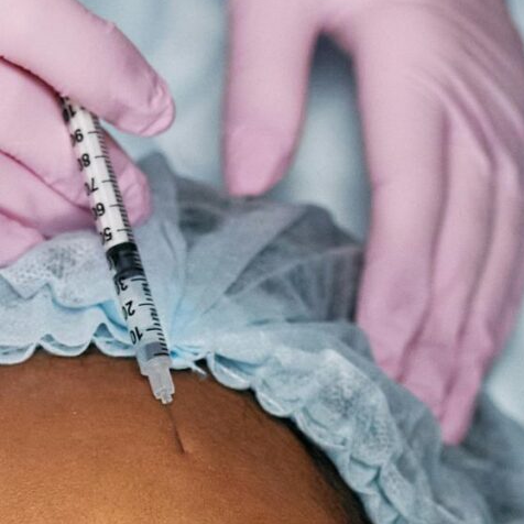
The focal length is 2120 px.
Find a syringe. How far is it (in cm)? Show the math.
Location: (121, 248)
Endpoints: (66, 97), (168, 404)
Apparent size = √((168 − 66)² + (404 − 97)²) = 324 px
True size ≈ 6.3 cm
Depth = focal length × true size ÷ apparent size = 2120 × 6.3 ÷ 324 = 41.2 cm
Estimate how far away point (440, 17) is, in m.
0.508
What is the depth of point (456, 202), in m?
0.500
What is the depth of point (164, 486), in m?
0.403
